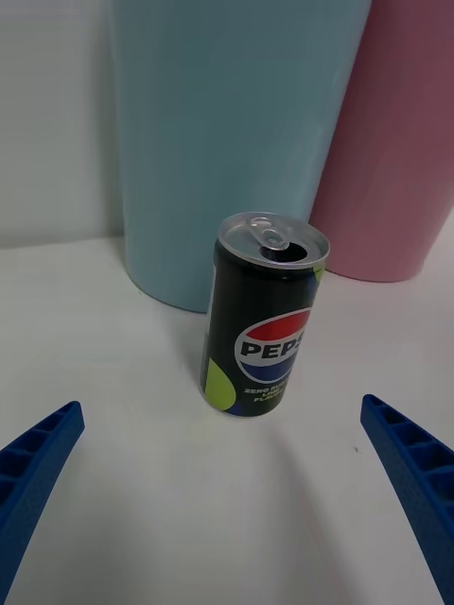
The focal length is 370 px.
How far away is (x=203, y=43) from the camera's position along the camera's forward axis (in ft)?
0.605

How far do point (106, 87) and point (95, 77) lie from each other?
1.0 centimetres

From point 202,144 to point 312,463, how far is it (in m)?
0.186

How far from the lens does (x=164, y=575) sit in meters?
0.144

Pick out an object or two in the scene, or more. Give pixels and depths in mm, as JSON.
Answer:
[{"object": "can", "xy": [265, 317], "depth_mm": 166}, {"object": "pink wall", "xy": [407, 142], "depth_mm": 276}, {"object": "blue bin wall", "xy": [228, 132], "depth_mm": 209}]

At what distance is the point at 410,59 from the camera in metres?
0.249

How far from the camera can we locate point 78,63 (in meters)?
0.278

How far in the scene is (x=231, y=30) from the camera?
7.04 inches

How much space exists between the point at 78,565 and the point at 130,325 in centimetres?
15.0

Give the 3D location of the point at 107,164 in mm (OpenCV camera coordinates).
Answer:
(-105, -124, 327)

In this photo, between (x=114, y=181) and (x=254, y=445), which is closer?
(x=254, y=445)

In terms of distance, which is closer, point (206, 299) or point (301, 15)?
point (301, 15)

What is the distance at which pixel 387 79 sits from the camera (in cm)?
26.0

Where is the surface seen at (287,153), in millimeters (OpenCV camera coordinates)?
(37, -91, 223)

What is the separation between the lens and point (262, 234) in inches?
6.85

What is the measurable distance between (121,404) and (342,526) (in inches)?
5.03

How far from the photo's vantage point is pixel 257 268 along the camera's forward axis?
15.4 centimetres

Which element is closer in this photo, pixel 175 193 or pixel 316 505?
pixel 316 505
